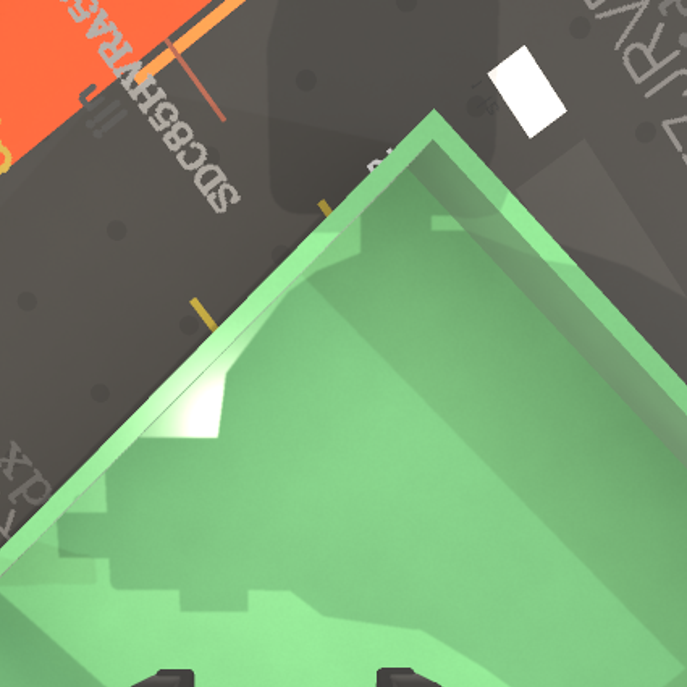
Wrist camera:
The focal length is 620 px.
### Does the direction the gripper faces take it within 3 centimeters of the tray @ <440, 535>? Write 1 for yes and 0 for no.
0

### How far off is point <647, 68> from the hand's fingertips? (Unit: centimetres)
15.0 centimeters

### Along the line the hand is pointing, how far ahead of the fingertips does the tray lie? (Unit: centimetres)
3.1 centimeters

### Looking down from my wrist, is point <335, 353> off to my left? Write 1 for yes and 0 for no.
0

